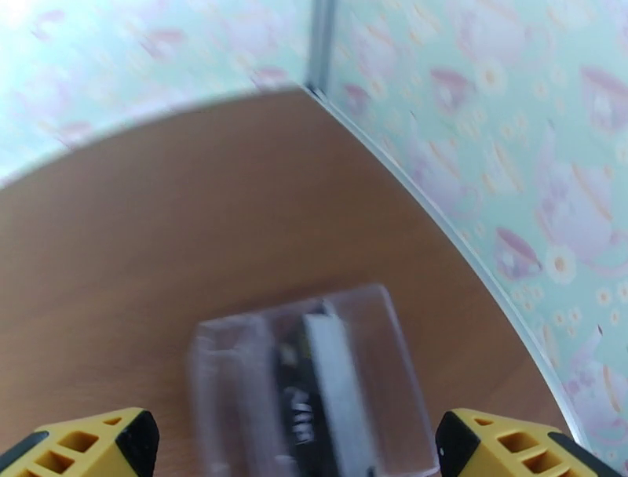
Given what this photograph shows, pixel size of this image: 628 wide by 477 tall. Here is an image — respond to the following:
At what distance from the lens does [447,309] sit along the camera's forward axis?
24.0 cm

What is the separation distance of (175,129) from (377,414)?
36.4cm

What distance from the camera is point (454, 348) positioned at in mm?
221

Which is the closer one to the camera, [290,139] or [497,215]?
[497,215]

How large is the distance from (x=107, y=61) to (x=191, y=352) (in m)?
0.386

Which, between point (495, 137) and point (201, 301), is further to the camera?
point (495, 137)

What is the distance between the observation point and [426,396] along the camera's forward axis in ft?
0.650

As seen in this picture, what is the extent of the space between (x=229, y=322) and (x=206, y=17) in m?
0.392

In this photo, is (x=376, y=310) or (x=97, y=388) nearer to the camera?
(x=97, y=388)

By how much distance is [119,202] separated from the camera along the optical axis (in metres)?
0.274

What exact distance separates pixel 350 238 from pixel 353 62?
0.976 ft

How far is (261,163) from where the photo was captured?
0.319 metres

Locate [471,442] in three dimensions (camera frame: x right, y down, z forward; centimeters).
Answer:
(4.5, 5.0, 7.1)

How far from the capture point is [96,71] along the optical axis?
307 millimetres

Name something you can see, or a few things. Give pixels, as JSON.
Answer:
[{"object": "clear box", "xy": [228, 368]}]

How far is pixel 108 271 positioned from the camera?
0.756 feet

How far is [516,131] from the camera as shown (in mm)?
237

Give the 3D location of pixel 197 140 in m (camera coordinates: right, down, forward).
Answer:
(-0.123, -0.133, 0.337)
